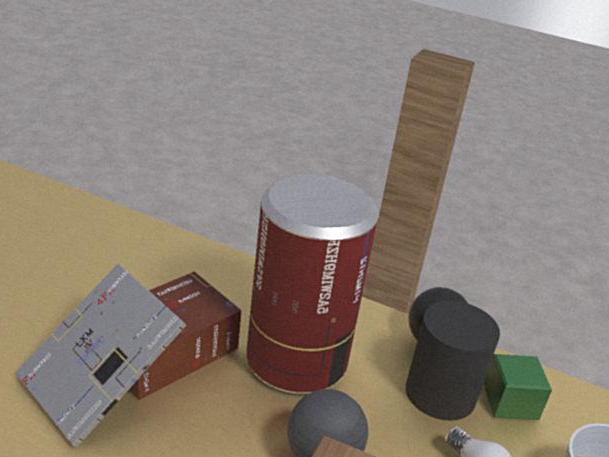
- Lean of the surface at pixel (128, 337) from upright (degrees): 54°
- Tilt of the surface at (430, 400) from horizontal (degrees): 90°
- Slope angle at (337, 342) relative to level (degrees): 90°
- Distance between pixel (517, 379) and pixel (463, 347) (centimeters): 5cm
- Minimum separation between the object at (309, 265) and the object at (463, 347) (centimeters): 4cm
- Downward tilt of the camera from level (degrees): 33°
